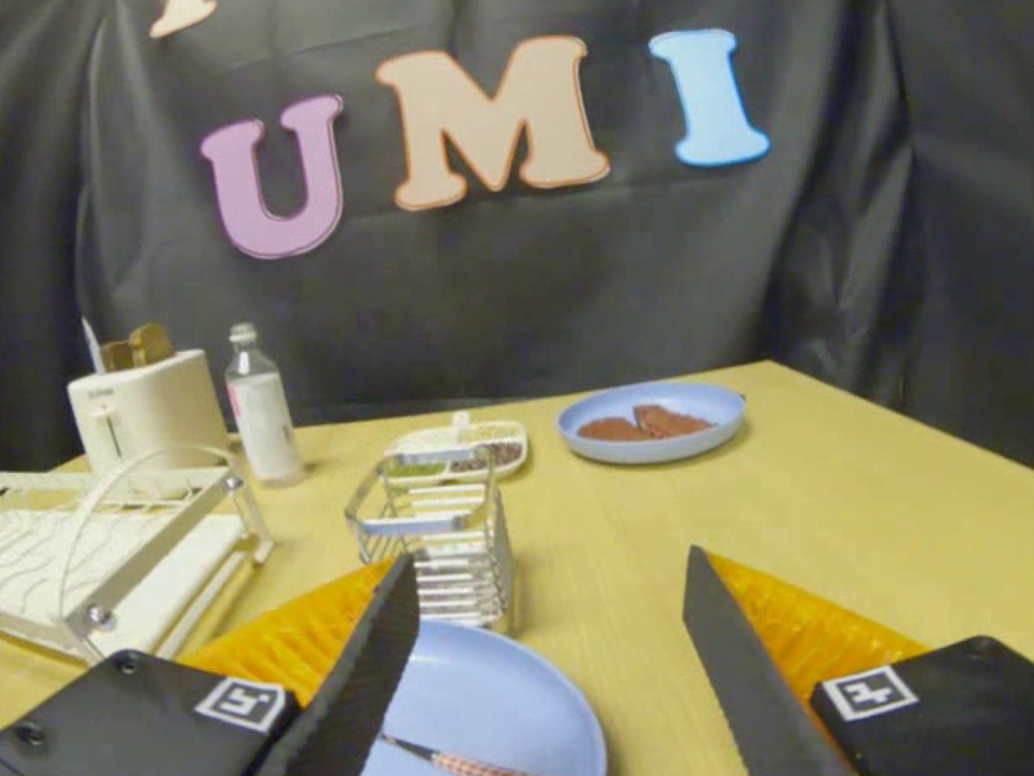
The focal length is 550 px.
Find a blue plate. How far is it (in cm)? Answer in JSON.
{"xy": [699, 399], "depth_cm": 60.8}
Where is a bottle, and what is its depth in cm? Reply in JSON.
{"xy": [250, 379], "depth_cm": 51.7}
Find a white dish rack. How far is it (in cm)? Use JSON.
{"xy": [130, 559], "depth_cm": 21.6}
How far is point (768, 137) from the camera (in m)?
0.852
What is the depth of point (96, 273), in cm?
89.0
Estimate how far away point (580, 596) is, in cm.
30.5
